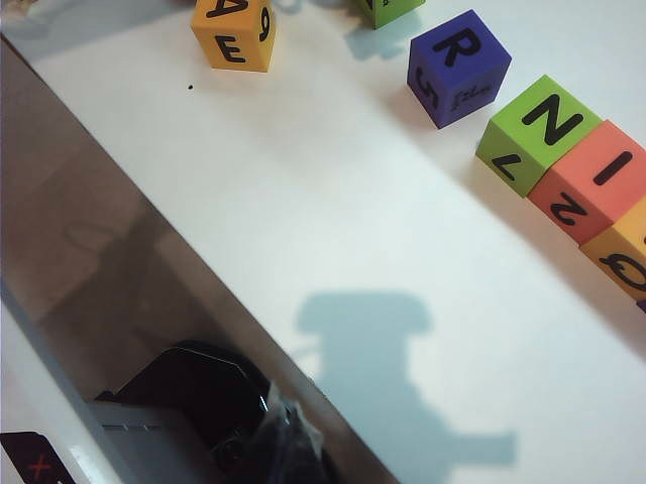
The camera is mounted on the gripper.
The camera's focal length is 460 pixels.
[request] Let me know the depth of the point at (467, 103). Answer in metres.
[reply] about 0.345 metres
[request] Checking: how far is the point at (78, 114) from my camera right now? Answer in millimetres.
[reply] about 405 millimetres
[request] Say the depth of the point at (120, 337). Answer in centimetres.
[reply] about 108.0 centimetres
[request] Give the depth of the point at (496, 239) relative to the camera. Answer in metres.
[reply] about 0.334 metres
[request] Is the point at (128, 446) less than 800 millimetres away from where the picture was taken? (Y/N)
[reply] Y
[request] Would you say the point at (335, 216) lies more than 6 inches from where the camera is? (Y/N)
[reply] Y
